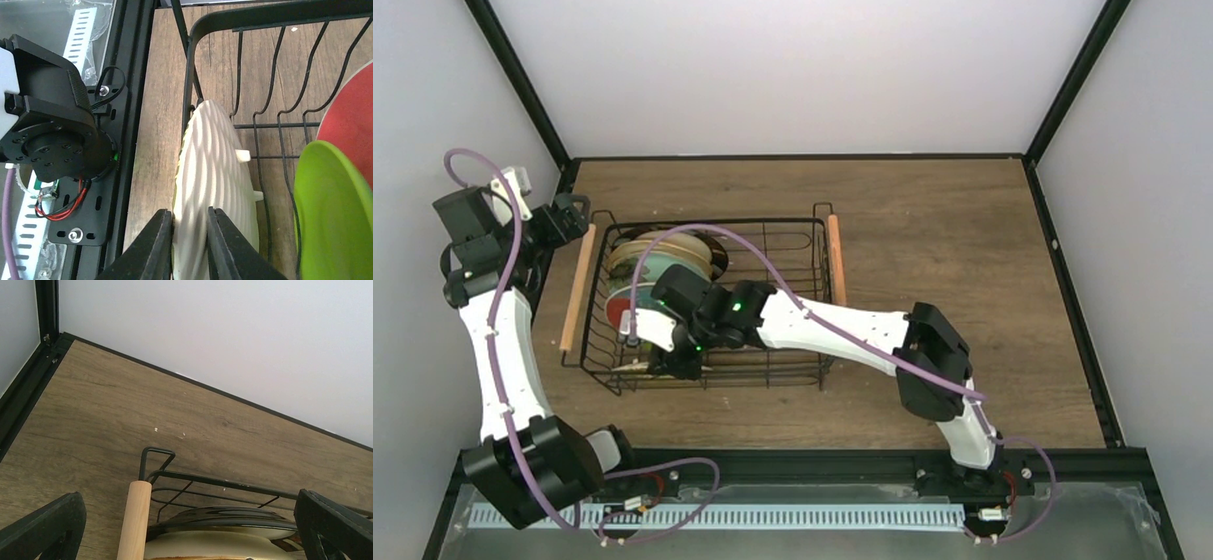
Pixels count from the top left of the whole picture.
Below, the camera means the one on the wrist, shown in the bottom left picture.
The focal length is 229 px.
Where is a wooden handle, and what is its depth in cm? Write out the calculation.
Pixel: (135, 519)
Edges: (124, 519), (147, 523)
Span in pixels = √((147 - 124)² + (523 - 519)²) = 23 px
Real span ≈ 1.8 cm
Depth = focal length × real span / span in pixels = 229 × 1.8 / 23 = 17.9 cm
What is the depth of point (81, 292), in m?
0.446
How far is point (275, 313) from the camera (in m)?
0.461
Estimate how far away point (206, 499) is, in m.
0.426
